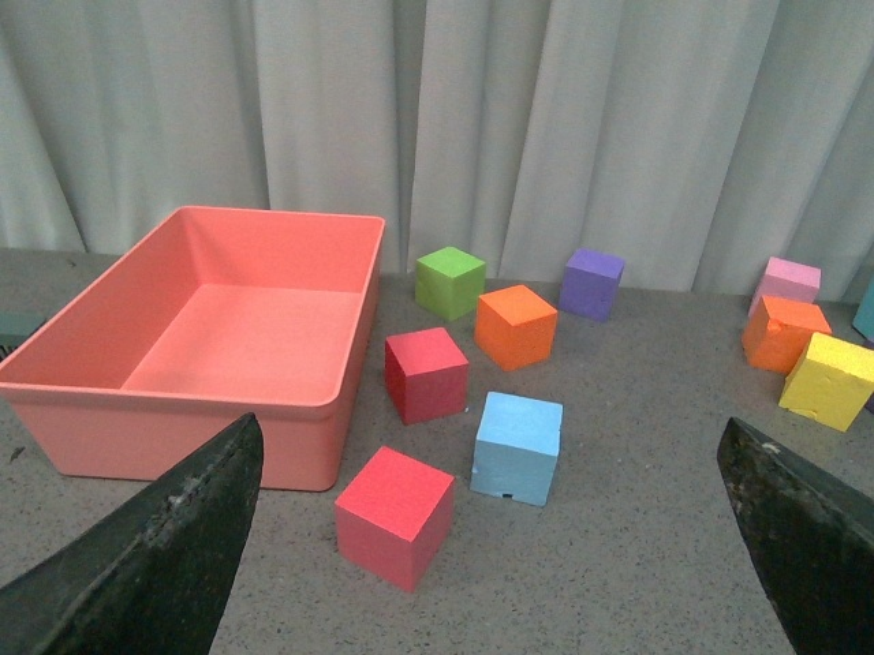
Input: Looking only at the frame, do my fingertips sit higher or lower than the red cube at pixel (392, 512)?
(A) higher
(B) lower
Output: A
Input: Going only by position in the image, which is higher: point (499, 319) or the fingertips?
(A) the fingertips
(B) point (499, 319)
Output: B
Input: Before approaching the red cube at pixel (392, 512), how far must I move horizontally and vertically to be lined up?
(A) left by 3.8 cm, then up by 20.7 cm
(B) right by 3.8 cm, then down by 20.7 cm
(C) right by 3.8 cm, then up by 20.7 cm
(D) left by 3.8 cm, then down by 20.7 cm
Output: D
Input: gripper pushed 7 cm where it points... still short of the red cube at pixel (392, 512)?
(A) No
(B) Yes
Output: B
